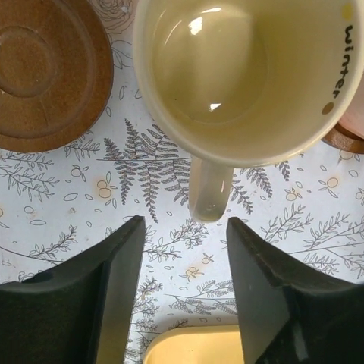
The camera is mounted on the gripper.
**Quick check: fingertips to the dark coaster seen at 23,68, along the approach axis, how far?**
89mm

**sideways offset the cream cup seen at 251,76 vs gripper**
right: 42mm

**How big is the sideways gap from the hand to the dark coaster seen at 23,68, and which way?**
left: 100mm

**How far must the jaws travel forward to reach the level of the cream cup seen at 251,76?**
93mm

